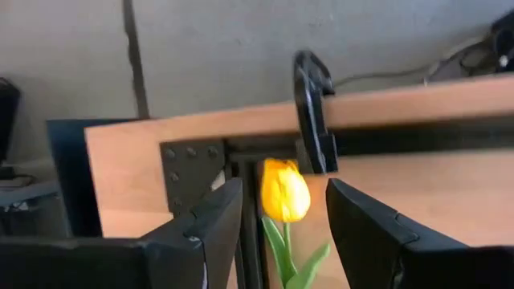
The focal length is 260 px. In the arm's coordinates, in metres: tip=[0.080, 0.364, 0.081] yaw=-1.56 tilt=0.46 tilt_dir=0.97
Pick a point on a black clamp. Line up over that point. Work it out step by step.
Black clamp: at (316, 112)
Where the gripper would land: (311, 168)
Gap right in the image: about 0.001 m
Gap up in the image: about 0.036 m
Image right, in the arm's axes = (cos(yaw), sin(yaw)) = (cos(-1.56), sin(-1.56)) = (0.011, -1.000)
Image up, in the arm's axes = (-sin(yaw), cos(yaw)) = (1.000, 0.011)
Move = gap right * image right + gap up * image up = 0.001 * (0.011, -1.000) + 0.036 * (1.000, 0.011) = (0.036, -0.001) m
Target = tip + move = (0.080, 0.364) + (0.036, -0.001) = (0.116, 0.363) m
Distance to move = sqrt(0.036^2 + (-0.001)^2) = 0.036 m
Lined up already (within 0.02 m)? 0.036 >= 0.02, so no
